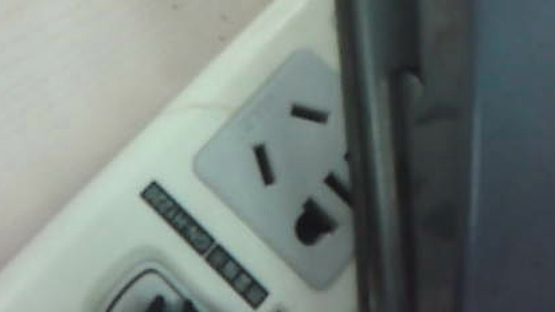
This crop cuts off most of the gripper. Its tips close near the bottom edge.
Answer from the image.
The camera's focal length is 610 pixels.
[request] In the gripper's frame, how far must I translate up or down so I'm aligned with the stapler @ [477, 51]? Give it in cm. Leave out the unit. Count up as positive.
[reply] 4.0
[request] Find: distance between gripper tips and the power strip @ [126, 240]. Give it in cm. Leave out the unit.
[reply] 1.7
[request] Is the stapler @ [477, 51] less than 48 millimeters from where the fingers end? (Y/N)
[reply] N
